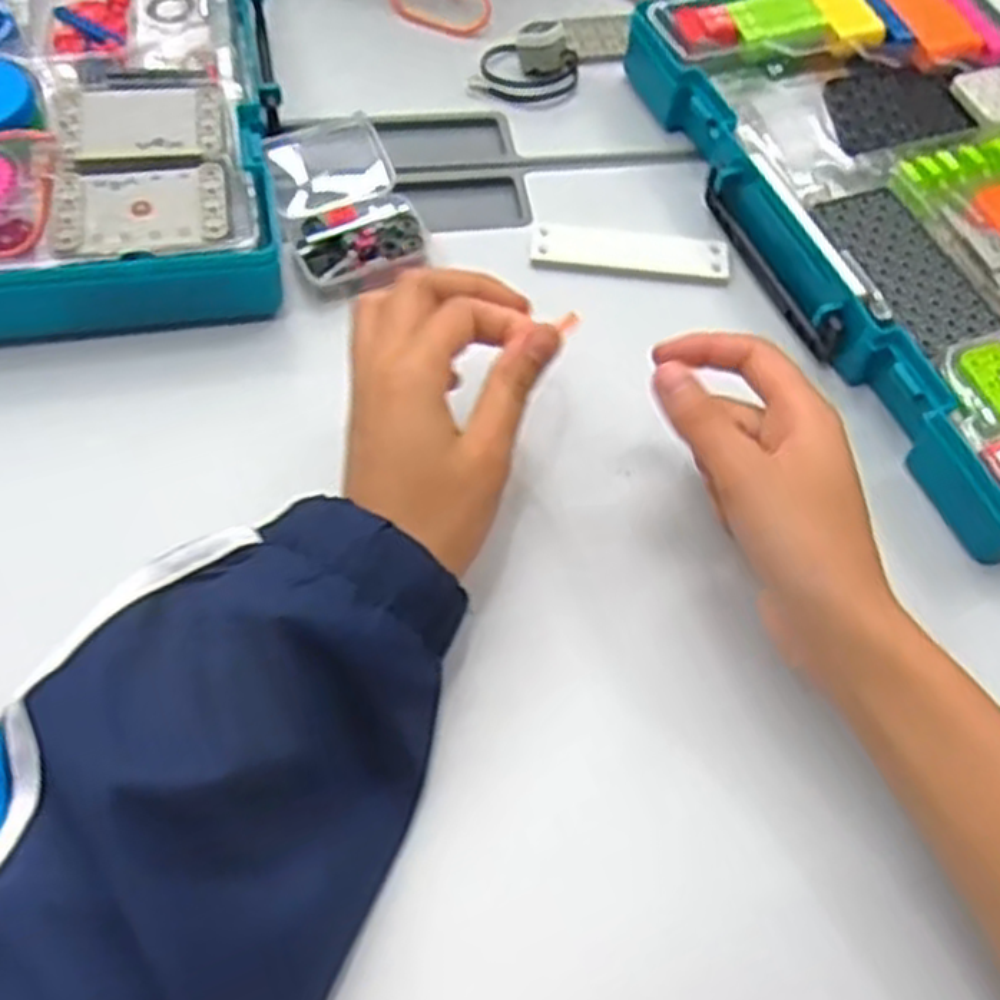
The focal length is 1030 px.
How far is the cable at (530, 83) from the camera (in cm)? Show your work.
Endpoints: (472, 76), (576, 87)
Physical size ≈ 6.0 cm
Size in the image = √((576 − 472)² + (87 − 76)²) = 105 px
Distance = focal length × physical size ÷ size in the image = 1030 × 6.0 ÷ 105 = 58.9 cm
